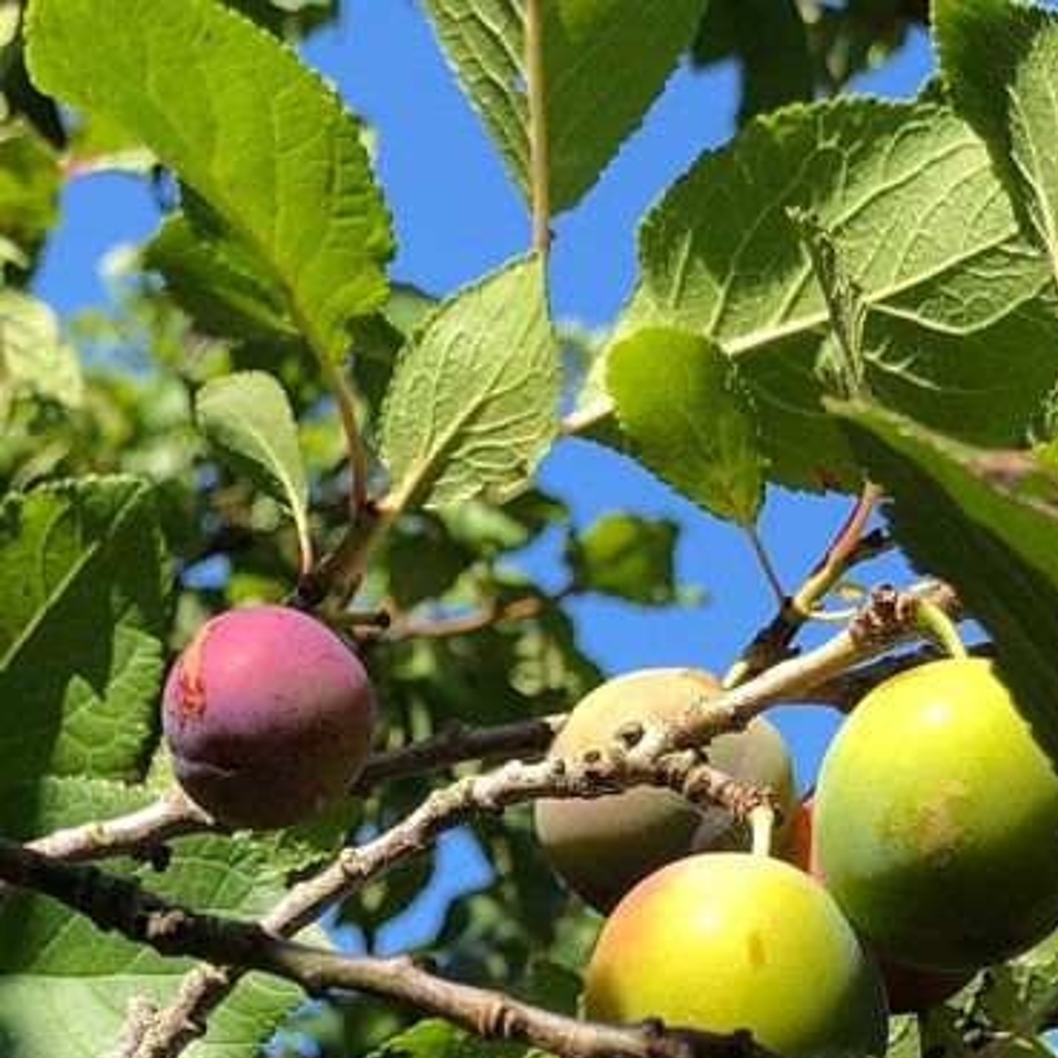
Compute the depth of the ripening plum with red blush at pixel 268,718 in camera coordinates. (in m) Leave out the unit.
0.477
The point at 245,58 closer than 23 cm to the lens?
no
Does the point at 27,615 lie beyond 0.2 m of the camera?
yes
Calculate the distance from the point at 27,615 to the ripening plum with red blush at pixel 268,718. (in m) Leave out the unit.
0.053
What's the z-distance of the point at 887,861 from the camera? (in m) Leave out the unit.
0.387
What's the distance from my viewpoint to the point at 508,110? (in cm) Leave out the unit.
53.7
